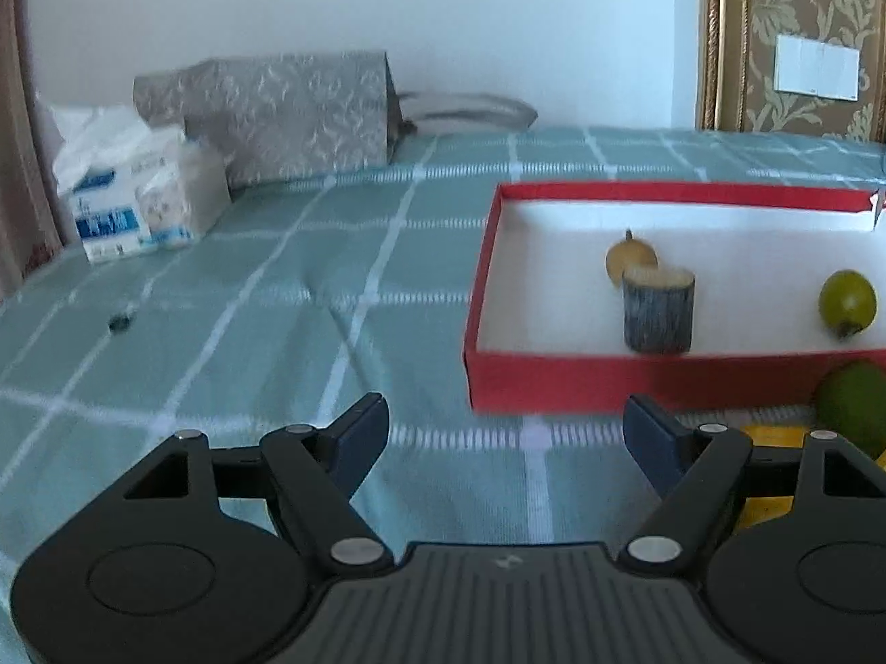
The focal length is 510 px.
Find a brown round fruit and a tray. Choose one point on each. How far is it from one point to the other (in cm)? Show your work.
Brown round fruit: pixel (630, 253), depth: about 27.2 cm
Tray: pixel (566, 338), depth: about 25.0 cm
Offset in the image plane: about 5.8 cm
Depth offset = 27.2 - 25.0 = 2.2 cm
Total distance = sqrt(offset in the image plane^2 + depth offset^2) = sqrt(5.8^2 + 2.2^2) = 6.2 cm
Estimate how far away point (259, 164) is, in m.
0.449
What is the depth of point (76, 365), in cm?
22.6
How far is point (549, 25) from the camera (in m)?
0.695
